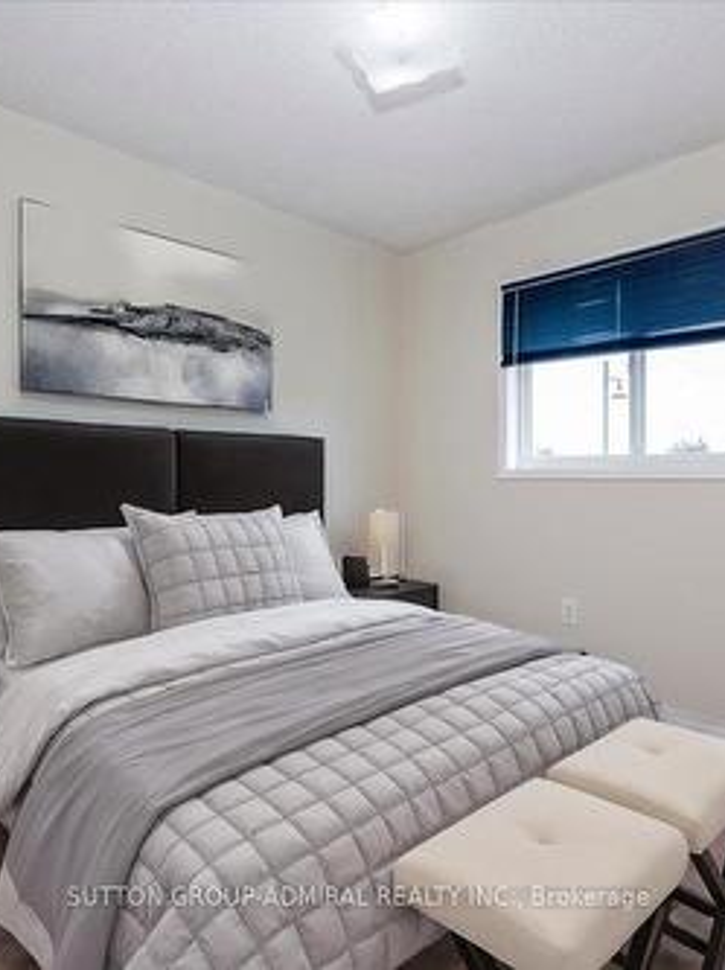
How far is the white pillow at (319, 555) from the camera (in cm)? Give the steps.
Edge pixels: (297, 513), (327, 598)
Physical size ≈ 37.3 cm
Size in the image = √((327 - 297)² + (598 - 513)²) = 90 px
Focal length ≈ 670 px
Distance = focal length × physical size / size in the image = 670 × 37.3 / 90 = 277.7 cm
